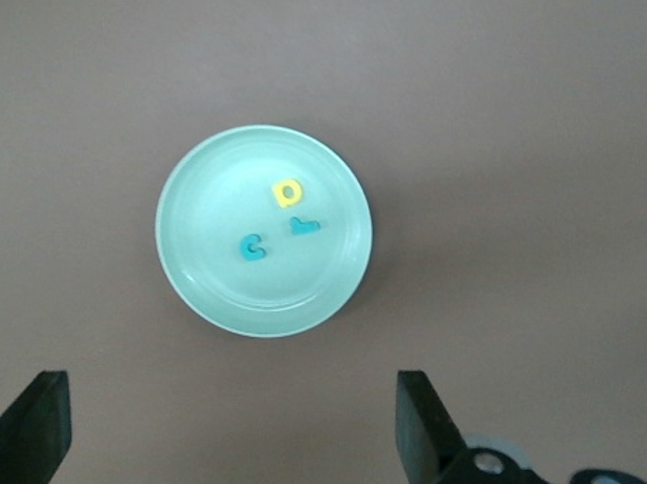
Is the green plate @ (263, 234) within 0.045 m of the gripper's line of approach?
Yes
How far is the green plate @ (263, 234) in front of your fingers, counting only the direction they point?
Approx. 0.36 m
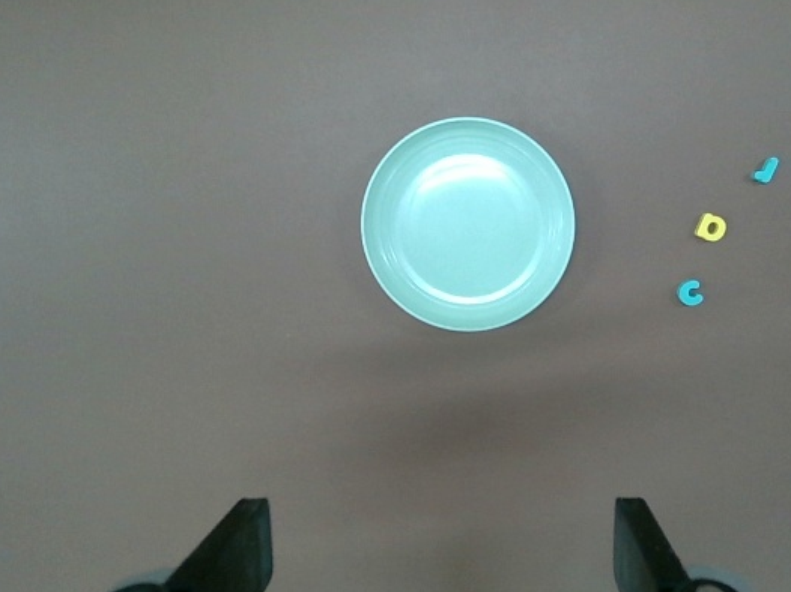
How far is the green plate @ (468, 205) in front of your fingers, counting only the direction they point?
Approx. 0.40 m
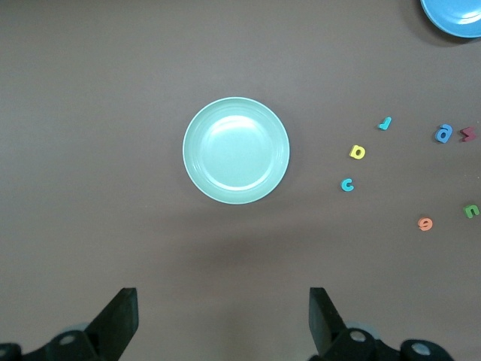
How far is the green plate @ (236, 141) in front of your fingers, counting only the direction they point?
Approx. 0.40 m
